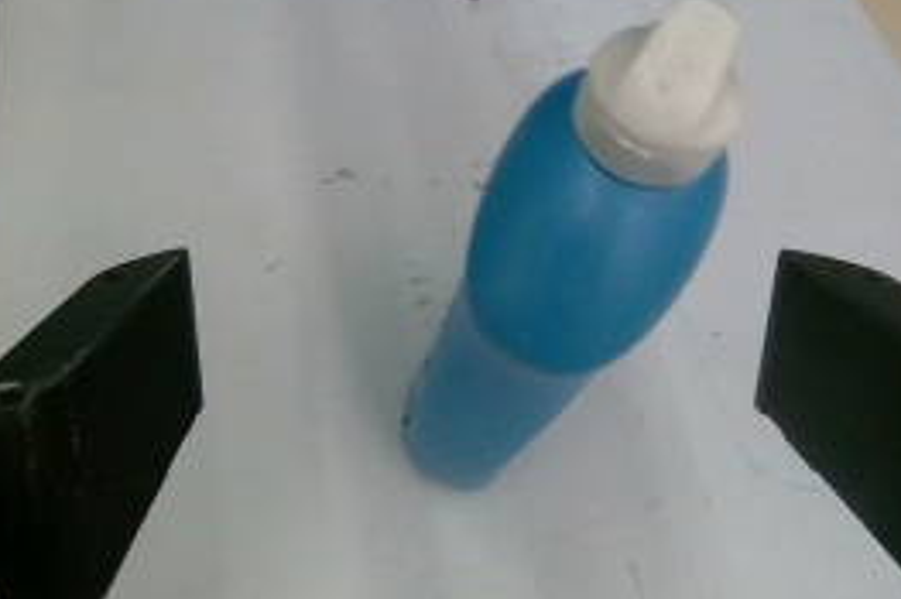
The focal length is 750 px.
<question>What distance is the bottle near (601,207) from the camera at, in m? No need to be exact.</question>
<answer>0.16 m</answer>
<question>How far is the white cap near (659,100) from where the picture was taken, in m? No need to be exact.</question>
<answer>0.14 m</answer>
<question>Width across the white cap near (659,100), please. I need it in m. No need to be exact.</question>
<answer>0.03 m</answer>
